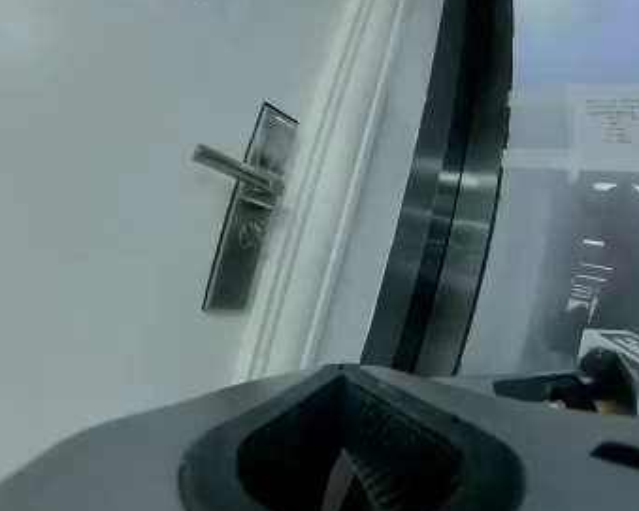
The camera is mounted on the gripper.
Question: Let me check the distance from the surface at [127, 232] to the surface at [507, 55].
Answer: 98.9cm.

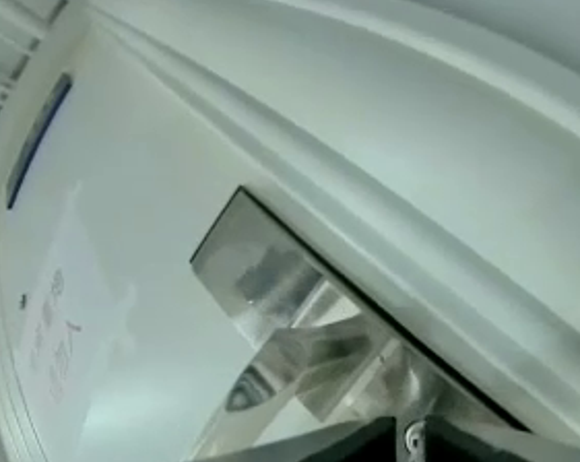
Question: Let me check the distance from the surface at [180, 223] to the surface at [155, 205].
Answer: 4.4cm.

